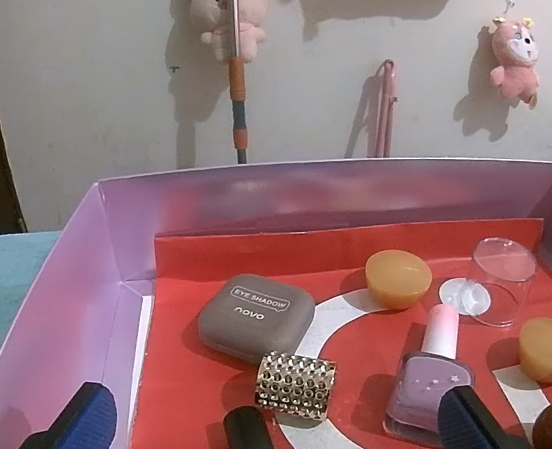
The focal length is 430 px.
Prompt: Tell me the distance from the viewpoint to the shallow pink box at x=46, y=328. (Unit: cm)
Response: Approximately 14.1 cm.

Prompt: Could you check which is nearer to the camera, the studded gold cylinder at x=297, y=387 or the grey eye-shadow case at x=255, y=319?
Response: Should be the studded gold cylinder.

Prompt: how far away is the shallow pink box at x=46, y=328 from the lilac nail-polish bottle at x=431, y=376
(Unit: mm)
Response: They're about 153 mm apart.

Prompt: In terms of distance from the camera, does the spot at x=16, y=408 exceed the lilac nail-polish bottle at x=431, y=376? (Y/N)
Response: N.

